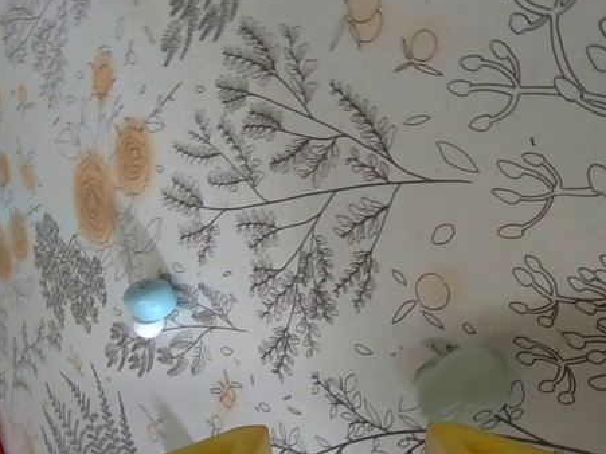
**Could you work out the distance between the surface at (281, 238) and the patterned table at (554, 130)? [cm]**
8.2 cm.

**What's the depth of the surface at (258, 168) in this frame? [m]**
0.158 m.

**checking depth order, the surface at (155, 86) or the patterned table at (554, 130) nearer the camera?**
The patterned table at (554, 130).

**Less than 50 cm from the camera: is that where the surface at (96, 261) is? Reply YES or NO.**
YES.

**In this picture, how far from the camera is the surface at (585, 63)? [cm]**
9.1 cm.

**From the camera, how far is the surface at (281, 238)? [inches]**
6.1 in.

